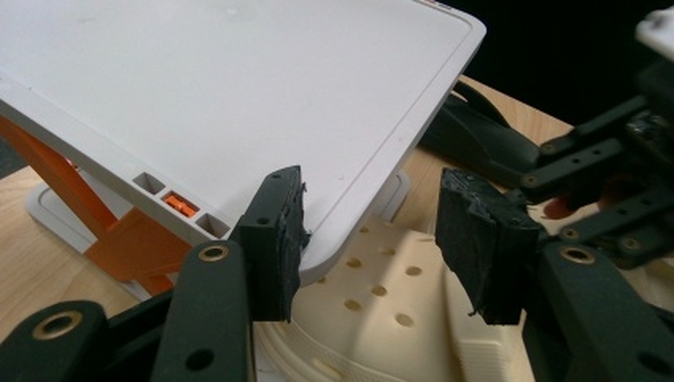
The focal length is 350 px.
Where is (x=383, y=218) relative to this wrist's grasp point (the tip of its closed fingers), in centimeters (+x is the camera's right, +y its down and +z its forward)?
(3.5, 2.4, 22.0)

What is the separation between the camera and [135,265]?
17.4 centimetres

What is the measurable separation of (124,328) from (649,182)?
22.5cm

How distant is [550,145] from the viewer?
0.198 m

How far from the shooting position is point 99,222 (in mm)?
163

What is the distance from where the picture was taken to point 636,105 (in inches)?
7.18

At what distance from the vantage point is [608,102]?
66.1cm

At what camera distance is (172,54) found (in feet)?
0.530

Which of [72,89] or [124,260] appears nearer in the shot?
[72,89]

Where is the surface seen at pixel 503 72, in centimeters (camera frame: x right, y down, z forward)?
(34.6, -24.8, 71.6)

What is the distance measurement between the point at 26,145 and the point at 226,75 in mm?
89

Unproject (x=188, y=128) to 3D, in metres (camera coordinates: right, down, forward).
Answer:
(-0.058, -0.025, 0.134)

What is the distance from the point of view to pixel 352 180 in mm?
129

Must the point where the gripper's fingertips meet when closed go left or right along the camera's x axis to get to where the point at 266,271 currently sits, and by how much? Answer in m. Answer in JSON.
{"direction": "left", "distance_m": 0.025}

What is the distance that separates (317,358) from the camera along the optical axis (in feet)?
0.656

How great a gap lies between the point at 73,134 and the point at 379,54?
14.6cm

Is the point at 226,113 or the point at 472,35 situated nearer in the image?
the point at 226,113

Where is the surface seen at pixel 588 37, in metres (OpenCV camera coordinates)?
(0.453, -0.277, 0.616)

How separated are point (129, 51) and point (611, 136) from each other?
25.1 centimetres

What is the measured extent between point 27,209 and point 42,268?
2.11 inches

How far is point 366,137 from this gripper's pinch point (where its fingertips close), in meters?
0.042

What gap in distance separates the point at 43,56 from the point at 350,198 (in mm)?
146

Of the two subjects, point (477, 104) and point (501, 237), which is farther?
point (477, 104)

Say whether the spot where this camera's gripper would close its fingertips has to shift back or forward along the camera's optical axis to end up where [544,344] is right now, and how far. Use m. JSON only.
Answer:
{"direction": "back", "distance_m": 0.044}

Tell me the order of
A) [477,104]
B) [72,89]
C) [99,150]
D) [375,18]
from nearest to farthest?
[99,150] < [72,89] < [375,18] < [477,104]

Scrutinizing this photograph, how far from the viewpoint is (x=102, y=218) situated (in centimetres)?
16.3

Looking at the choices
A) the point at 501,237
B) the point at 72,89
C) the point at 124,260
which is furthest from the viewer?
the point at 124,260
